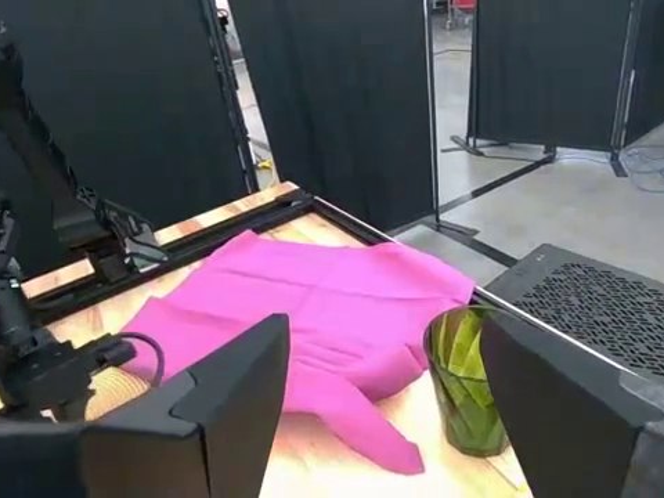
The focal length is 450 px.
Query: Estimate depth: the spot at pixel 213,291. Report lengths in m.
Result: Roughly 0.699 m.
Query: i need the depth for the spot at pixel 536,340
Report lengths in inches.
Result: The camera is 3.4 in from the spot at pixel 536,340.
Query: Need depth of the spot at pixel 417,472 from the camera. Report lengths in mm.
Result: I'd say 395 mm.
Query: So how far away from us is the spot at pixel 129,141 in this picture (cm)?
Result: 141.4 cm.
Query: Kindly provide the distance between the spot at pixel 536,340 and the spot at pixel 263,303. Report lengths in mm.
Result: approx 587 mm
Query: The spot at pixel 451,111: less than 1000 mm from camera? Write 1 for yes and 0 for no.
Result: 0
